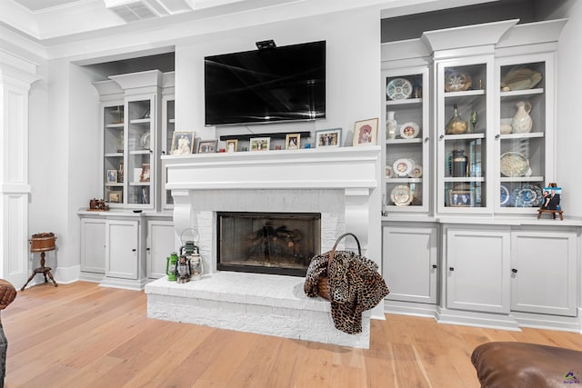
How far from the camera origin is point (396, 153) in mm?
2773

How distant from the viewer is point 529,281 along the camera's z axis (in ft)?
7.45

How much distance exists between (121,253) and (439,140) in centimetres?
347

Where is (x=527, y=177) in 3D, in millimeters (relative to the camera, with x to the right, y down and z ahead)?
(2029, -140, 2422)

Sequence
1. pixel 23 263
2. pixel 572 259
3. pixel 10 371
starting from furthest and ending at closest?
pixel 23 263
pixel 572 259
pixel 10 371

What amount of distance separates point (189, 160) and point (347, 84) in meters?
1.56

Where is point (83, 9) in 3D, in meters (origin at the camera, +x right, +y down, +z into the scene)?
(-2.18, -1.93, 2.96)

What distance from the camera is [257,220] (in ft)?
9.00

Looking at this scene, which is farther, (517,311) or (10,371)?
(517,311)

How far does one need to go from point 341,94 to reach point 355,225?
3.76 ft

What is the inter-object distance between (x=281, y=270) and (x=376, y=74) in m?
1.90

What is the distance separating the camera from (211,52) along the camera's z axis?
2748mm

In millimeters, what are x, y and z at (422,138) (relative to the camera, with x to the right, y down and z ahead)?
(1212, -511, 2607)

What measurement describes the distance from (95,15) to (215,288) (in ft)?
9.97

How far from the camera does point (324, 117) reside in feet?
8.05

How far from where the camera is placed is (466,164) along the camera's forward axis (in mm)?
2525

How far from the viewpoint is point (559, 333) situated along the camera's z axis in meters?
2.15

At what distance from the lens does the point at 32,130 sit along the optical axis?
3221mm

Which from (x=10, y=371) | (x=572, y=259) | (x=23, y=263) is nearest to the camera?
(x=10, y=371)

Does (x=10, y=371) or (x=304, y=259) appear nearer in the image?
(x=10, y=371)

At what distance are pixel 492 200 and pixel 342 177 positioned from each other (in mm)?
1320

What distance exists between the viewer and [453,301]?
7.68 ft

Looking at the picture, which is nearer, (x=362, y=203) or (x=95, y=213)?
(x=362, y=203)
